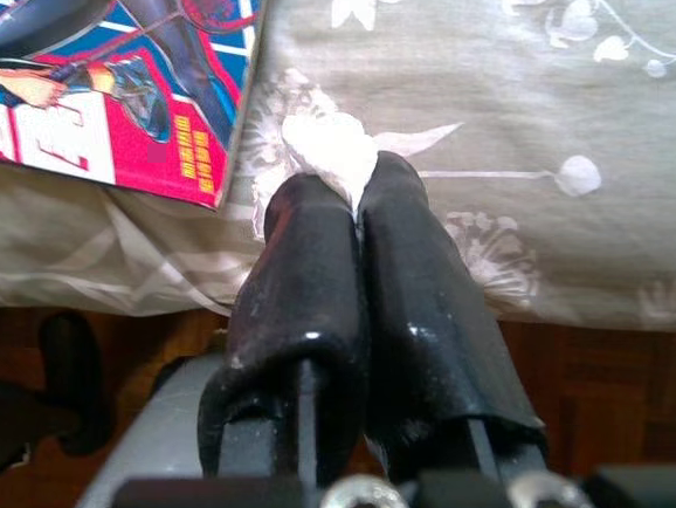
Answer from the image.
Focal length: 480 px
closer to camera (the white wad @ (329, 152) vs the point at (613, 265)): white wad @ (329, 152)
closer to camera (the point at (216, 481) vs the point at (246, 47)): point at (216, 481)
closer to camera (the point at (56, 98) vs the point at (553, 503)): point at (553, 503)
